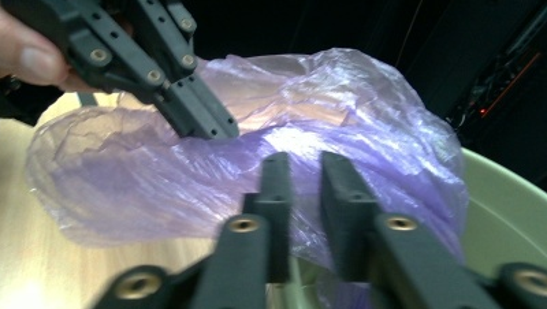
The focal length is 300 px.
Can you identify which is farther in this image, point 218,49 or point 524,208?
point 218,49

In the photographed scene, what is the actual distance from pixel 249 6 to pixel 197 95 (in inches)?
52.43

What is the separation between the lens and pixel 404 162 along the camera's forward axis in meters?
0.128

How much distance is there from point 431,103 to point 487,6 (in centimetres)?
45.6

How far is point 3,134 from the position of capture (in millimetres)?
352

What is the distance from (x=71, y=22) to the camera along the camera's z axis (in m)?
0.120

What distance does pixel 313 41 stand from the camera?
150.4cm

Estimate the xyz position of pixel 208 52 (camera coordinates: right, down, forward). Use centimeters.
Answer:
(-30.7, -48.4, 140.8)

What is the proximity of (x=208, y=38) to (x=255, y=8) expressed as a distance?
0.251 meters

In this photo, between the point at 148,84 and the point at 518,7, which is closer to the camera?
the point at 148,84

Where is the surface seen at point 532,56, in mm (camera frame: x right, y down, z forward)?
(1389, -525, 1558)

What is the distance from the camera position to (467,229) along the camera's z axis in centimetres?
23.0

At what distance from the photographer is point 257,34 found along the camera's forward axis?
4.628 ft

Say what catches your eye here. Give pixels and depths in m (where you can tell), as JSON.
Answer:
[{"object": "bin", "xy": [516, 200], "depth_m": 0.205}, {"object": "bag", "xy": [345, 112]}]

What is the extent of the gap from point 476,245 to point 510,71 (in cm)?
191.5

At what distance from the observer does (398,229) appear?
0.218 ft

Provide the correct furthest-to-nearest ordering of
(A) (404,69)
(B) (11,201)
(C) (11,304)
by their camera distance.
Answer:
1. (A) (404,69)
2. (B) (11,201)
3. (C) (11,304)

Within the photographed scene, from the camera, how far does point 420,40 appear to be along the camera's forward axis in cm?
139.3
